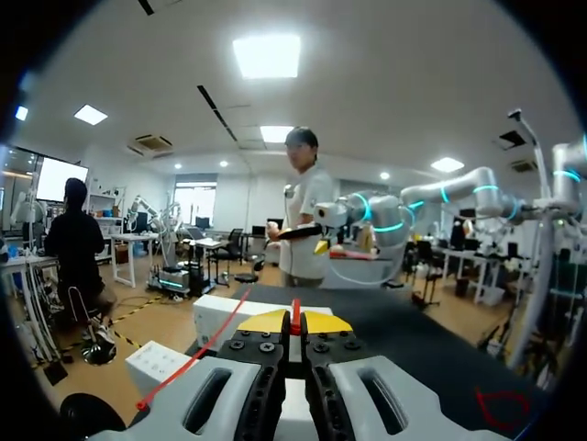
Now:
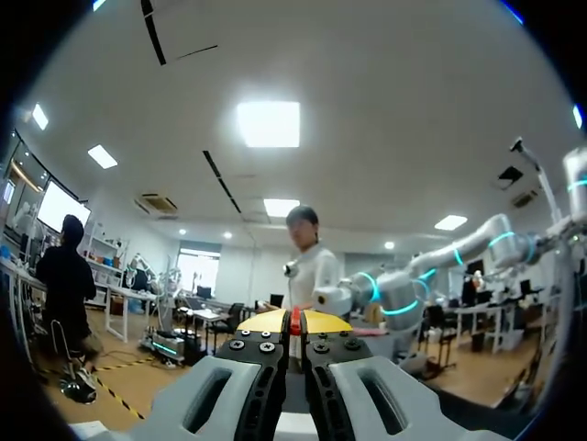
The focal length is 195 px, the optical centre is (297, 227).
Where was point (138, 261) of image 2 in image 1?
[139, 203]
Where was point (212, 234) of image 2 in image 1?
[207, 165]
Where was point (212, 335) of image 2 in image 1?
[213, 264]
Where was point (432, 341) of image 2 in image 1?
[419, 276]
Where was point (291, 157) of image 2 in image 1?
[289, 87]
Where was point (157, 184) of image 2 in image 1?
[150, 126]
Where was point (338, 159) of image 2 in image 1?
[337, 89]
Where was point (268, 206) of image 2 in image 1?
[264, 133]
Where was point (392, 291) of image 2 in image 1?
[381, 211]
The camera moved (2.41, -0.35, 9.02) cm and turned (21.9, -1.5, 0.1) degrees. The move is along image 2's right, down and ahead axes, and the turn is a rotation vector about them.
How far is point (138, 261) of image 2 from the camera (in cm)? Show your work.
Same point in image 1: (139, 203)
Lens distortion: too large to triangulate
Estimated depth ≈ 185.9 cm
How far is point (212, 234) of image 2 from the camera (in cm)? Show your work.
Same point in image 1: (207, 165)
Lens distortion: too large to triangulate
Estimated depth ≈ 461.9 cm
